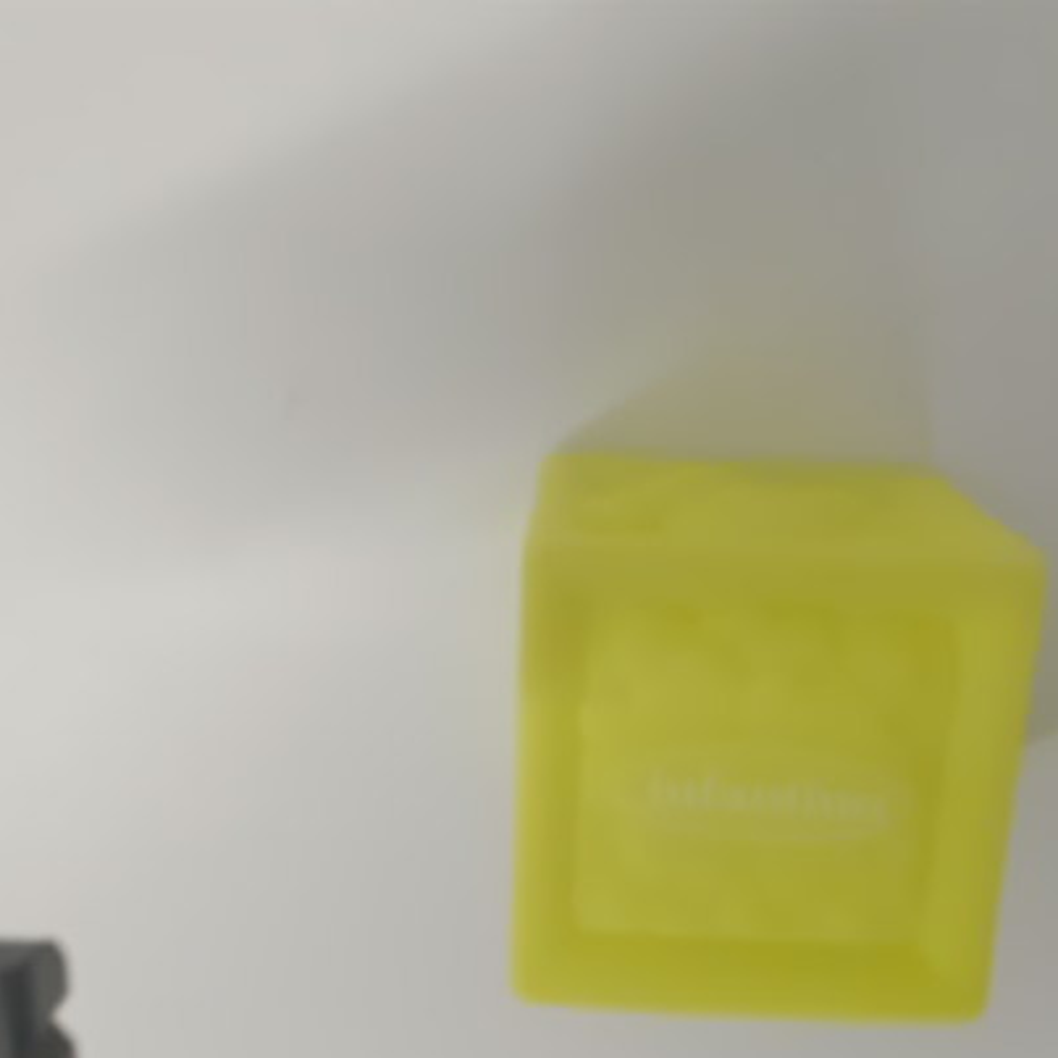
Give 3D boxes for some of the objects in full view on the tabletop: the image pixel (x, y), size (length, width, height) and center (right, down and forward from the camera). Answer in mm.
yellow cube block: [773, 741], [53, 50, 57], [26, 22, 160] mm

